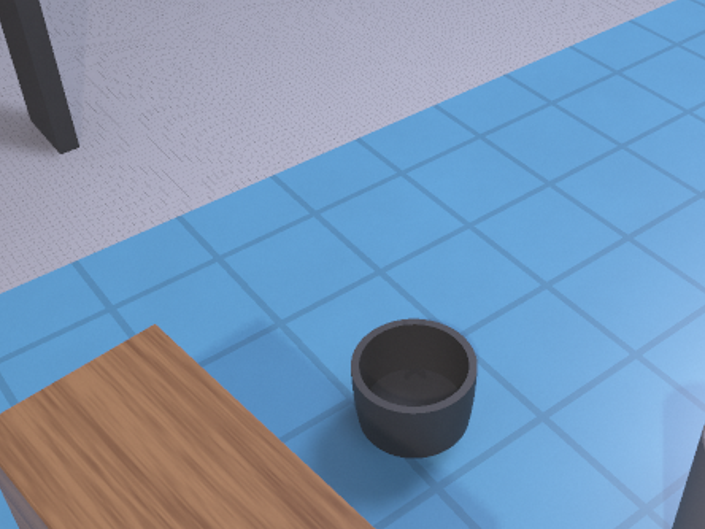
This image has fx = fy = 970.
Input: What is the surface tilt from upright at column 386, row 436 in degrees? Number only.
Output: 5
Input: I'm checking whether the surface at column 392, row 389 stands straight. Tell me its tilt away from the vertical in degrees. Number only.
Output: 90
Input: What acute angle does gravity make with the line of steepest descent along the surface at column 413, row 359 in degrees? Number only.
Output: 5
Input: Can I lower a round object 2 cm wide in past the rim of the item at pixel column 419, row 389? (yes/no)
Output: Yes.
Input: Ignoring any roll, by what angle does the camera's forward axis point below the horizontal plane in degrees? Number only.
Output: 42
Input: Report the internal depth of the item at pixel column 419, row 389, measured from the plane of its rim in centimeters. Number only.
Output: 2
